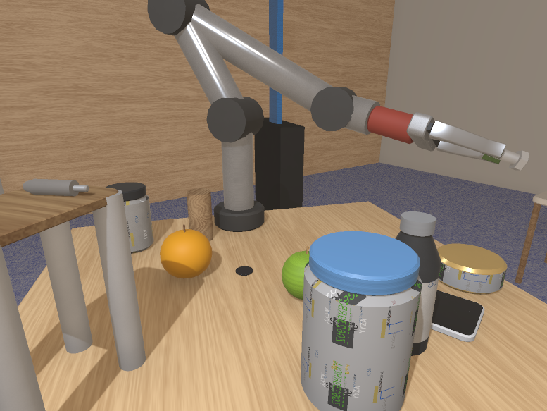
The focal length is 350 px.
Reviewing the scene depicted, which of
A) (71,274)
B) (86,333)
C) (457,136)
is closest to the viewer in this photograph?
(71,274)

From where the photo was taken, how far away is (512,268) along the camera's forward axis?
6.482ft

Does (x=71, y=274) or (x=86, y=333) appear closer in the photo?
(x=71, y=274)

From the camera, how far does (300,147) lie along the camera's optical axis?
2.319 m

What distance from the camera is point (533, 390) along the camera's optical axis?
1.005 ft

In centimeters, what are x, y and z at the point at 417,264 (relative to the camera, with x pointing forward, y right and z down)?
(25.0, 10.1, 4.1)

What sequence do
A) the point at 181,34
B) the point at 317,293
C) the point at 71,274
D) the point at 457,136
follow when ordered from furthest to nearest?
the point at 181,34 > the point at 457,136 > the point at 71,274 > the point at 317,293

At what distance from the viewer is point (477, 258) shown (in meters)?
0.465

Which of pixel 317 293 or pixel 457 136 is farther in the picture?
pixel 457 136

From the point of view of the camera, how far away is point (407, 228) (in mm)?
320

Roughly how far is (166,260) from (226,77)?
1.052 feet

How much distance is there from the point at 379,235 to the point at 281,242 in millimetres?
309

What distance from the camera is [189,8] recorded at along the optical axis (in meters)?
0.559

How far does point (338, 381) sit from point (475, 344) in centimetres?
18.8

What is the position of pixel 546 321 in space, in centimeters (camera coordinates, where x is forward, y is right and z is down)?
(39.7, 30.5, 12.9)

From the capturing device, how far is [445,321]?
1.257 ft

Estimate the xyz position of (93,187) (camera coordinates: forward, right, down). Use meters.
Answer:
(0.298, -0.151, -0.015)

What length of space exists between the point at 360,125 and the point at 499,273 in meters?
0.293

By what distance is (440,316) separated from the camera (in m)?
0.391

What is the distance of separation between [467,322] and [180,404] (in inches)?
11.85

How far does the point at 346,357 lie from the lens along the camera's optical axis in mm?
251

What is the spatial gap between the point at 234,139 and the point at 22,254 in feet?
7.111

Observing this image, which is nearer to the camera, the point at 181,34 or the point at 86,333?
the point at 86,333
